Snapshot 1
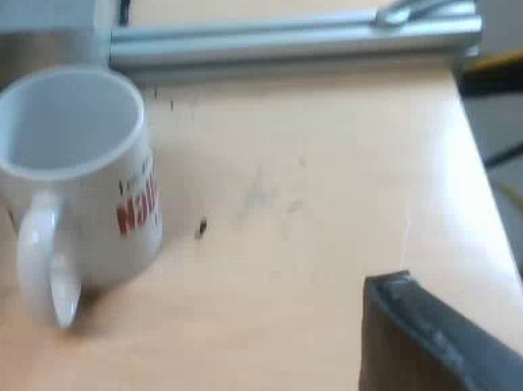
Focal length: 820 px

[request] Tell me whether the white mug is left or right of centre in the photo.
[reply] left
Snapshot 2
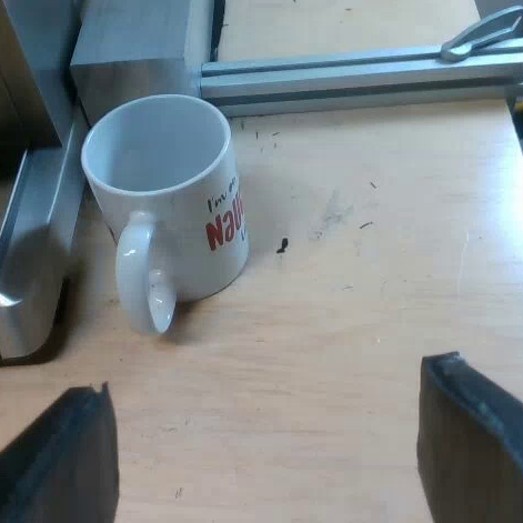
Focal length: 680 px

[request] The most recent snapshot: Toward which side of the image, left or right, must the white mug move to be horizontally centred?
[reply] right
